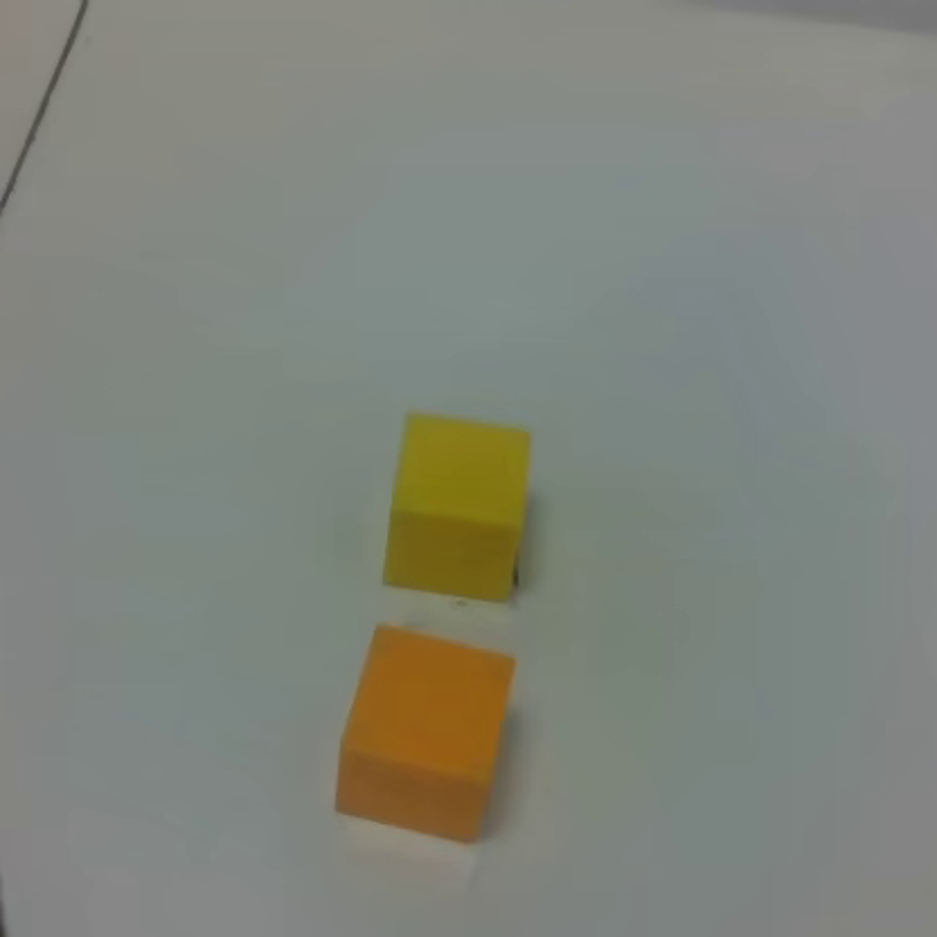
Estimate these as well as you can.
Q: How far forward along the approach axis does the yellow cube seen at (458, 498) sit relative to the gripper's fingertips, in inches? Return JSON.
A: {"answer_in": 11.2}
